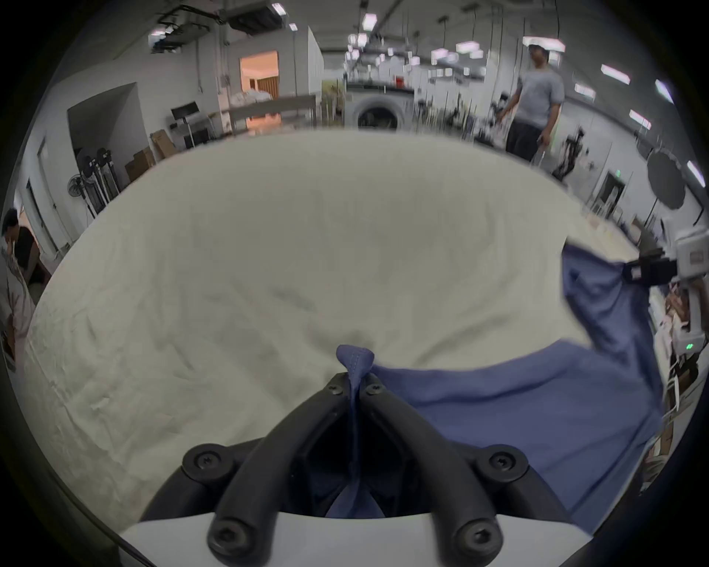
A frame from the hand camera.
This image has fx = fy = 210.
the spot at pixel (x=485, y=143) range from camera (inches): 128.3
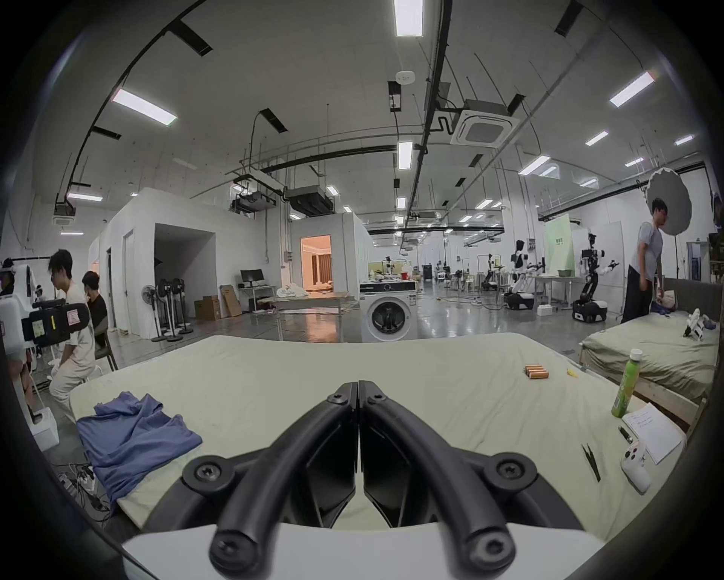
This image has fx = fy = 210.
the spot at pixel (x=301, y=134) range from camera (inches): 208.2
